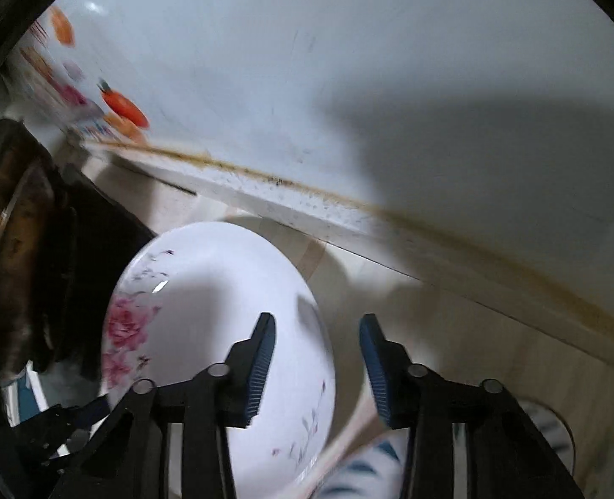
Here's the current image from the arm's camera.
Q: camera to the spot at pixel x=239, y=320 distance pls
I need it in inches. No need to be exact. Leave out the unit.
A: 7
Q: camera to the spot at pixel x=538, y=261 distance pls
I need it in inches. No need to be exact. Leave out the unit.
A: 3
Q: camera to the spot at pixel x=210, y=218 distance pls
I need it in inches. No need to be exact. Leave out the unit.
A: 9
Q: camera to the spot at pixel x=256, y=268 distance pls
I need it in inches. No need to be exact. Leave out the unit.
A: 7
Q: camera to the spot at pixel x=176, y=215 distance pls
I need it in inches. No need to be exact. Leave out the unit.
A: 9
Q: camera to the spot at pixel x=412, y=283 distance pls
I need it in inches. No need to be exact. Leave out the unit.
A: 6
